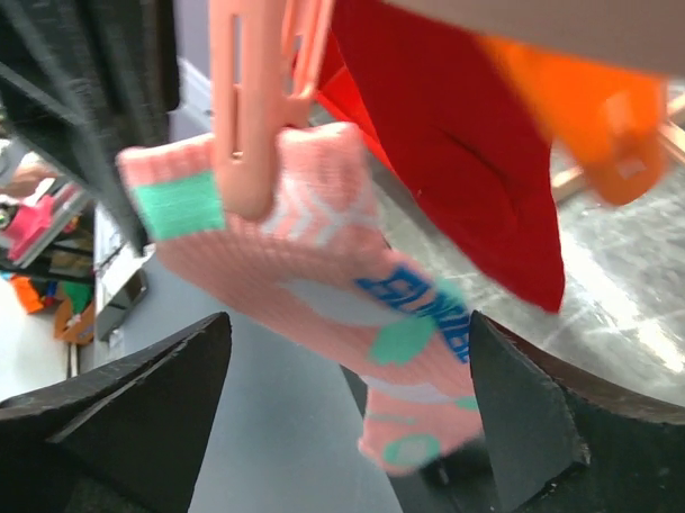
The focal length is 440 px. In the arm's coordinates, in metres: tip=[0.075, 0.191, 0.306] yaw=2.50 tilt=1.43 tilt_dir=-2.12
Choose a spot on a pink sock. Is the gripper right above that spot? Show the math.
Pink sock: pixel (313, 272)
Going straight down, the gripper lands at: (347, 322)
Gap right in the image ≈ 0.011 m (as if seen from straight overhead; perspective puts the point's pixel left of the landing spot)
Gap up in the image ≈ 0.001 m
Image right, in the arm's axes = (cos(yaw), sin(yaw)) = (cos(2.50), sin(2.50)) = (-0.801, 0.598)
Image up, in the arm's axes = (-sin(yaw), cos(yaw)) = (-0.598, -0.801)
Move = gap right × image right + gap up × image up = 0.011 × (-0.801, 0.598) + 0.001 × (-0.598, -0.801) = (-0.009, 0.006) m
Goal = tip + move = (0.075, 0.191) + (-0.009, 0.006) = (0.066, 0.197) m
Length of the move = √((-0.009)² + 0.006²) = 0.011 m
Lined up (within 0.02 m)? 0.011 < 0.02, so yes
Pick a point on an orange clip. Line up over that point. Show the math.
Orange clip: pixel (253, 33)
Going straight down, the gripper lands at: (347, 322)
Gap right in the image ≈ 0.030 m (as if seen from straight overhead; perspective puts the point's pixel left of the landing spot)
Gap up in the image ≈ 0.032 m
Image right, in the arm's axes = (cos(yaw), sin(yaw)) = (cos(2.50), sin(2.50)) = (-0.801, 0.598)
Image up, in the arm's axes = (-sin(yaw), cos(yaw)) = (-0.598, -0.801)
Move = gap right × image right + gap up × image up = 0.030 × (-0.801, 0.598) + 0.032 × (-0.598, -0.801) = (-0.043, -0.008) m
Goal = tip + move = (0.075, 0.191) + (-0.043, -0.008) = (0.032, 0.183) m
Length of the move = √((-0.043)² + (-0.008)²) = 0.044 m
Lined up before moving (within 0.02 m)? 0.044 ≥ 0.02, so no
